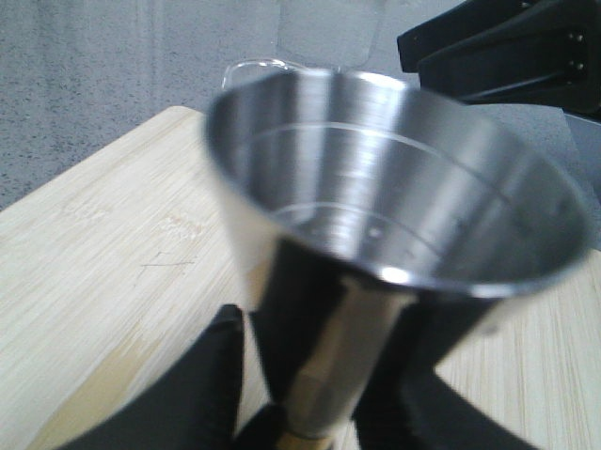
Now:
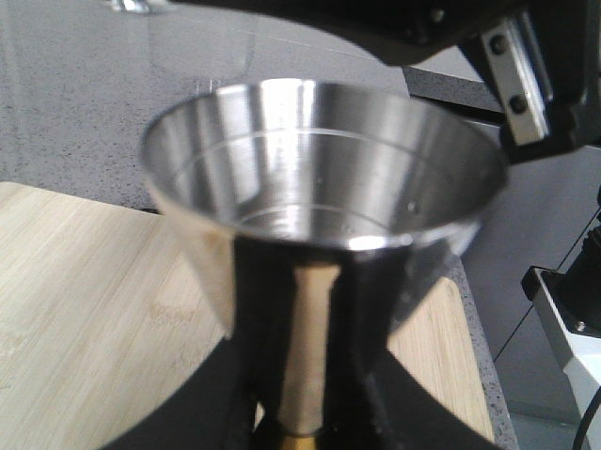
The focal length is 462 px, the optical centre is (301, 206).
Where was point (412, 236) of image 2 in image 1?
moved
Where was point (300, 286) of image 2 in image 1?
moved
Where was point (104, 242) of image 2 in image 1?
hidden
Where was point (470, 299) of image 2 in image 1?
out of view
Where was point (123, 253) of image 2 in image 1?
hidden
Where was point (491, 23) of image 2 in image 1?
moved
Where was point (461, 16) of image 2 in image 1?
moved
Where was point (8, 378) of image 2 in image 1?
[191, 257]
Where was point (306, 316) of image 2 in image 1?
moved
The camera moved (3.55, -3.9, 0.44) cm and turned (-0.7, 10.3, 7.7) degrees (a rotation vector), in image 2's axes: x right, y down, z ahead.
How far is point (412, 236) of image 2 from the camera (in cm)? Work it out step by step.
In image 1: it moved, so can't triangulate
Depth ≈ 5.8 cm
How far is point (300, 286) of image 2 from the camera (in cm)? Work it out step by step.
In image 1: it moved, so can't triangulate
Depth ≈ 5.9 cm
